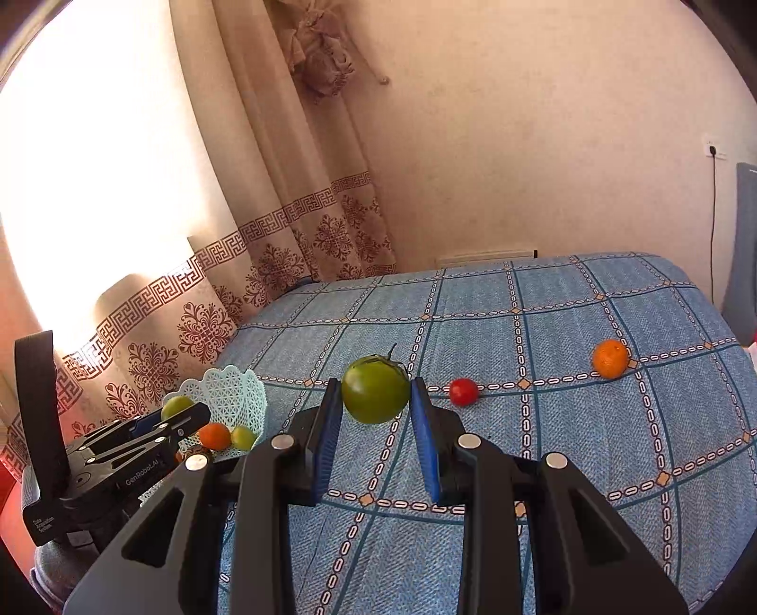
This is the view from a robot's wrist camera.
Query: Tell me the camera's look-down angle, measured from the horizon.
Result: 30 deg
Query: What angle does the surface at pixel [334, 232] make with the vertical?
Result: 2 deg
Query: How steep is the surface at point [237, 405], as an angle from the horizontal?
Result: 39 deg
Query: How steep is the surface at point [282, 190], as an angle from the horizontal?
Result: 90 deg
